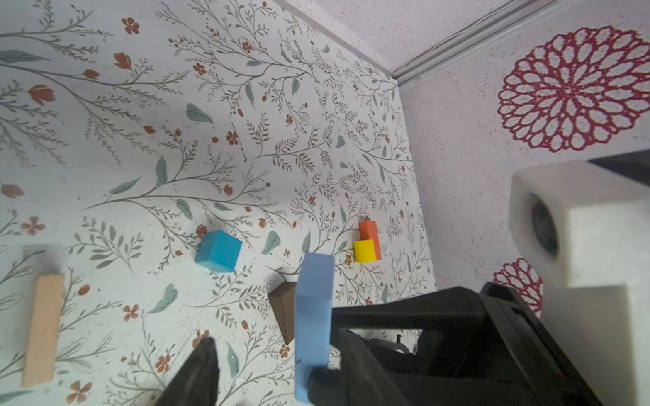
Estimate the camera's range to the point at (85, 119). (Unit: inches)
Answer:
It's roughly 8.1 inches from the lens.
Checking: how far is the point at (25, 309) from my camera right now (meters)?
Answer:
Approximately 0.163 meters.
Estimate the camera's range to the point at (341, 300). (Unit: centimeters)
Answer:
The camera is 41.1 centimeters from the point at (341, 300).
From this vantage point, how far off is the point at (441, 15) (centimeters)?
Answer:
Its depth is about 60.9 centimeters.
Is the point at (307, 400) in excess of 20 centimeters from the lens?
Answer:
no
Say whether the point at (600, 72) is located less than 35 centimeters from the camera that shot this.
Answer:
no
